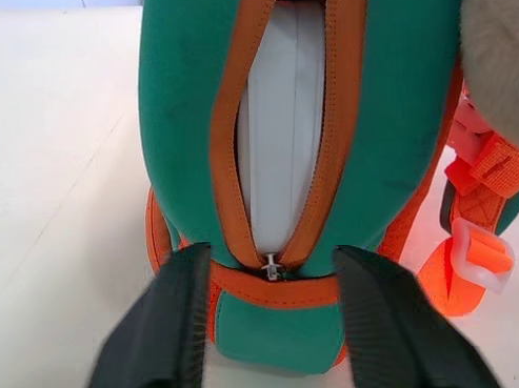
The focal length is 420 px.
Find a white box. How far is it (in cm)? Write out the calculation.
Pixel: (278, 134)
Endpoints: (238, 125), (320, 132)
Apparent size = sqrt((320 - 238)^2 + (132 - 125)^2) = 82 px
True size ≈ 2.1 cm
Depth = focal length * true size / apparent size = 420 * 2.1 / 82 = 10.8 cm
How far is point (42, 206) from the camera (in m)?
0.323
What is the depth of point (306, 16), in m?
0.093
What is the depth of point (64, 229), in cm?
30.4
